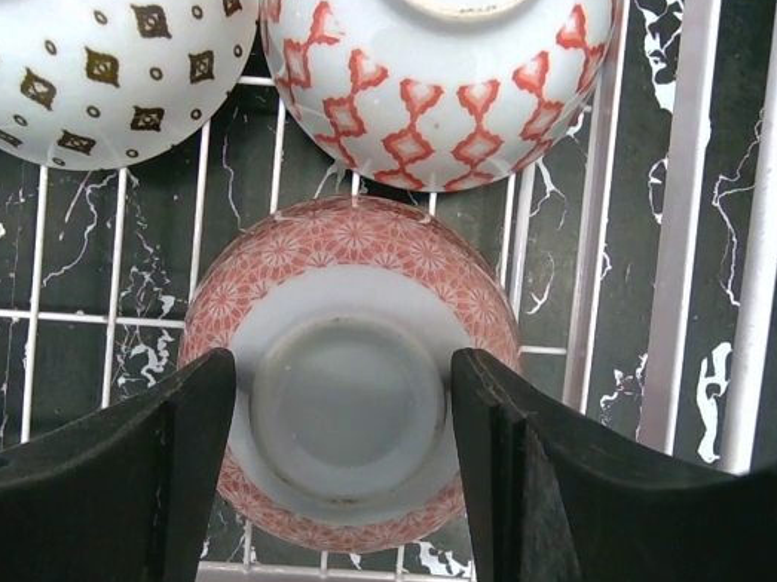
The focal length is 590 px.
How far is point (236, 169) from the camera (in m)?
0.241
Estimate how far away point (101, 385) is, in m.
0.243
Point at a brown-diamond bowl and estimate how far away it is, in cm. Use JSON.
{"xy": [77, 51], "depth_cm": 15.2}
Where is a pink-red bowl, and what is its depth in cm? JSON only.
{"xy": [345, 429], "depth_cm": 14.2}
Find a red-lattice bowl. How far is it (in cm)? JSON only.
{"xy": [434, 95], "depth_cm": 15.5}
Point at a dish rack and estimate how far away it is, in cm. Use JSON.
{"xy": [687, 229], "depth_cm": 13.3}
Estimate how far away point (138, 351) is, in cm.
24.3
